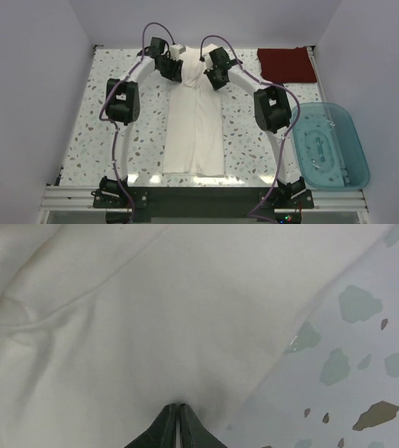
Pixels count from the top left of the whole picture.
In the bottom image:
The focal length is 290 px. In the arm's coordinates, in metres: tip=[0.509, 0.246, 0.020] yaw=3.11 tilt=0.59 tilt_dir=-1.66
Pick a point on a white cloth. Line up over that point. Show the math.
White cloth: pixel (160, 320)
Spot straight below the gripper: (176, 408)
Gap right in the picture ≈ -0.008 m
Gap up in the picture ≈ 0.046 m
Picture right, in the arm's axes = (cos(yaw), sin(yaw)) = (cos(3.11), sin(3.11)) = (-1.000, 0.032)
Picture up, in the arm's axes = (-sin(yaw), cos(yaw)) = (-0.032, -1.000)
Move = gap right × picture right + gap up × picture up = -0.008 × (-1.000, 0.032) + 0.046 × (-0.032, -1.000) = (0.007, -0.046) m
Target = tip + move = (0.509, 0.246) + (0.007, -0.046) = (0.516, 0.200) m
Distance to move = √(0.007² + (-0.046)²) = 0.047 m
Lined up already (within 0.02 m)? 0.047 ≥ 0.02, so no
